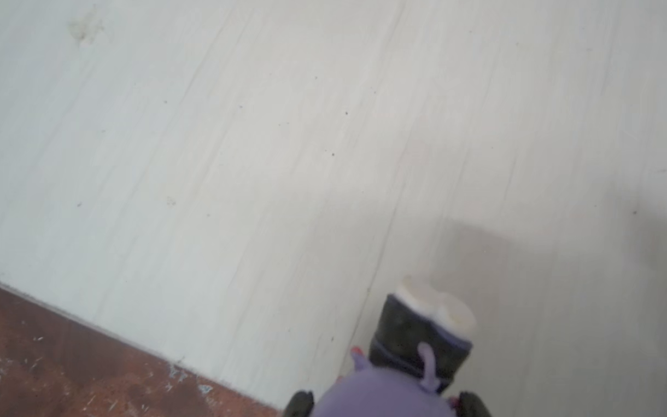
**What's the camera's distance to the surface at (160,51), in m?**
around 0.152 meters

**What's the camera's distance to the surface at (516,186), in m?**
around 0.125 meters

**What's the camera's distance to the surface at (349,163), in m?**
around 0.134 meters

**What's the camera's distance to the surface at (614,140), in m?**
around 0.125 meters

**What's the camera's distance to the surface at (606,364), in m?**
around 0.109 meters

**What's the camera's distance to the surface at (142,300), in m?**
around 0.131 meters

